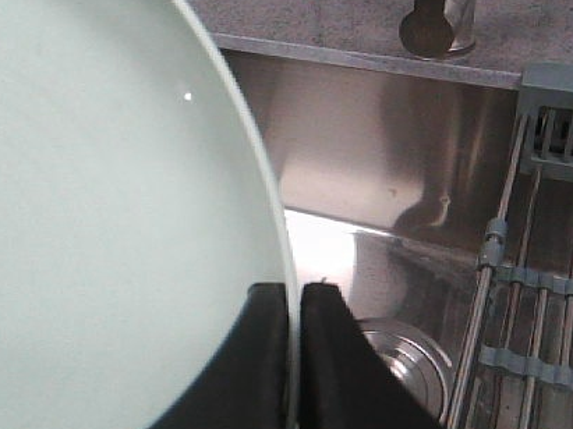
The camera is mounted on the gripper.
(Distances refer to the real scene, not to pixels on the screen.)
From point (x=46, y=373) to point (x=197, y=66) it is 7.4 cm.
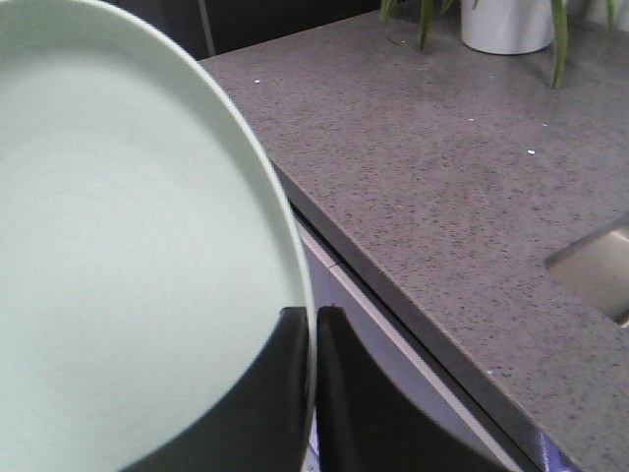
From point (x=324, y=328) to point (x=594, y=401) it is 30.5 cm.
